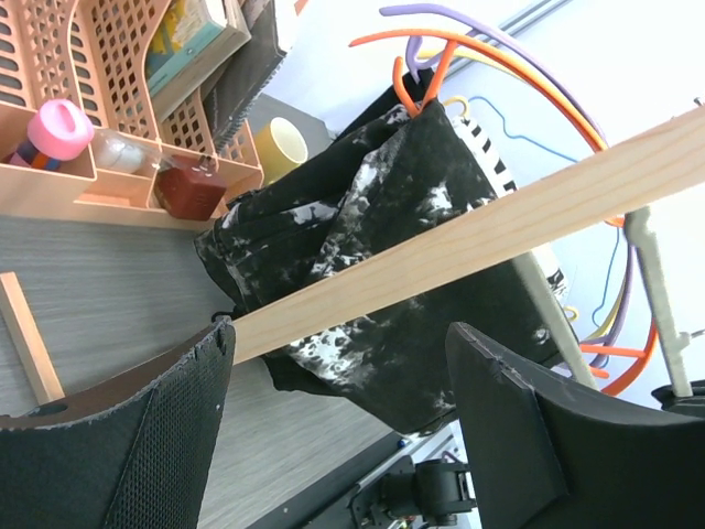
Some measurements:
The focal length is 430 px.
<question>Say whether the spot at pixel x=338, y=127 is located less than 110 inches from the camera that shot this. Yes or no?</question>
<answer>yes</answer>
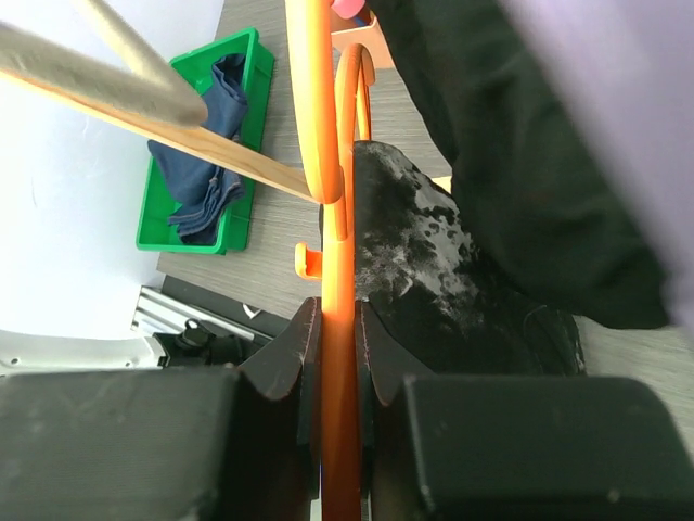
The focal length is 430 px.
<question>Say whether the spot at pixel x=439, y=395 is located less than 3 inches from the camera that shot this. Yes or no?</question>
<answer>yes</answer>
